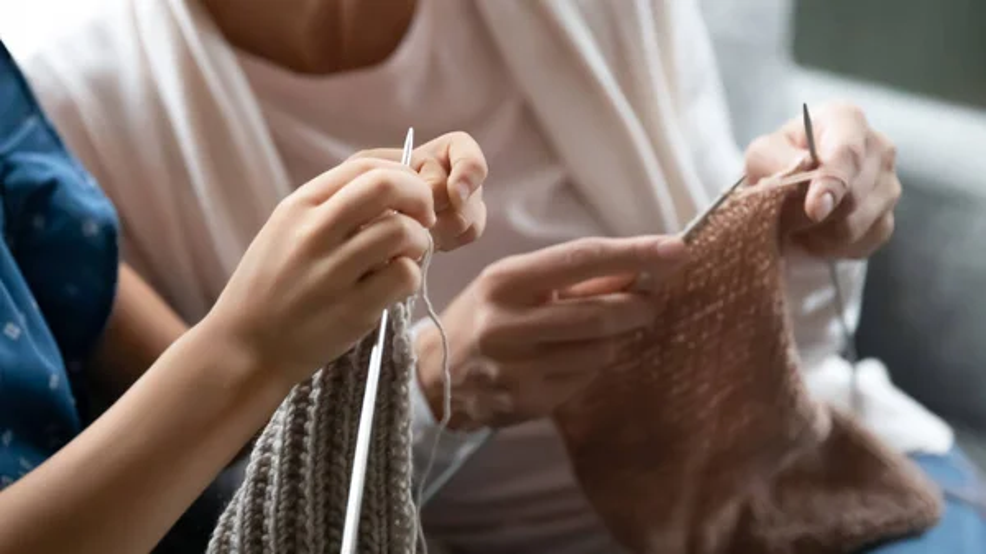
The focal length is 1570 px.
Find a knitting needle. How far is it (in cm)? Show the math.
Location: (835, 275)
Endpoints: (802, 104), (858, 410)
Apparent span = √((858 − 802)² + (410 − 104)²) = 311 px
Real span ≈ 20.0 cm
Distance from the camera = focal length × real span ÷ apparent span = 1570 × 20.0 ÷ 311 = 101.0 cm
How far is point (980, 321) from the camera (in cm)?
107.4
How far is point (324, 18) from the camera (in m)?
0.887
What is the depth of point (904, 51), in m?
1.163
